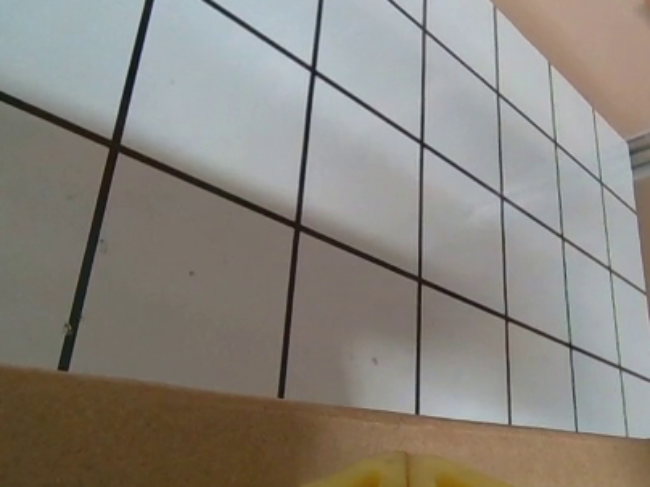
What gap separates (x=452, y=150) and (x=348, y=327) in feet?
0.600

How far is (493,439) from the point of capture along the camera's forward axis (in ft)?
0.442

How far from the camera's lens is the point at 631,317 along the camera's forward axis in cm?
62.5

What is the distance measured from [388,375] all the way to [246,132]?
0.152 m

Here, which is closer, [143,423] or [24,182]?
[143,423]

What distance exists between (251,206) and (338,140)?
84mm

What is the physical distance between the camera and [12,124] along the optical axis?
25.0 cm

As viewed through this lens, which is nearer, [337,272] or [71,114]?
[71,114]

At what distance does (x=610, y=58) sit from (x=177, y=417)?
26.86 inches

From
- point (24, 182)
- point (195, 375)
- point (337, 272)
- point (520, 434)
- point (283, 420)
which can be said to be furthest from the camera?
point (337, 272)

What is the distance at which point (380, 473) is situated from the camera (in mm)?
83

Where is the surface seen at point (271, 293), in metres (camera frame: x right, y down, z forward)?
(-0.025, 0.024, 0.313)

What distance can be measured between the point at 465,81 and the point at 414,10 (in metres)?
0.070

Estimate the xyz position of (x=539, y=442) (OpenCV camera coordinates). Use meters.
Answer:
(0.052, 0.048, 0.148)

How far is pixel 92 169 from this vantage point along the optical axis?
0.875 ft

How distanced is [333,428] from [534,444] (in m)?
0.068

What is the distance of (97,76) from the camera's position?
0.278 m

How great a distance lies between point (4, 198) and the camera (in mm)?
240

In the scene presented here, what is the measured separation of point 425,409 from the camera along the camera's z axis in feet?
1.210

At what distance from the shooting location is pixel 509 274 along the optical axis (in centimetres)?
47.4

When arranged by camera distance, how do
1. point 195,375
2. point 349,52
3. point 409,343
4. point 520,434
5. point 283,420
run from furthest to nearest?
point 349,52
point 409,343
point 195,375
point 520,434
point 283,420

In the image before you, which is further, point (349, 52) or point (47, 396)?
point (349, 52)

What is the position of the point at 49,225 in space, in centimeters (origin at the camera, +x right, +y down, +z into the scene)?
(-10.2, -0.6, 24.9)
